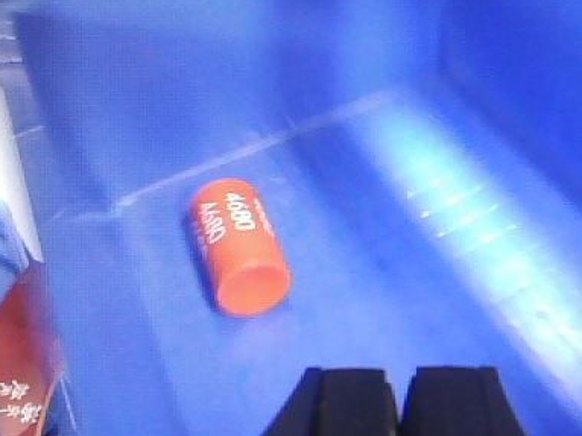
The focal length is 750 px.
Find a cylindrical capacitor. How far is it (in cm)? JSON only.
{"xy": [237, 237], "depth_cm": 45.8}
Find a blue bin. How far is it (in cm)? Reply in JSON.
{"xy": [547, 167], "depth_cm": 50.8}
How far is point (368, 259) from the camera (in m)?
0.481
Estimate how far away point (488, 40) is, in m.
0.538
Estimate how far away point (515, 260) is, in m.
0.467
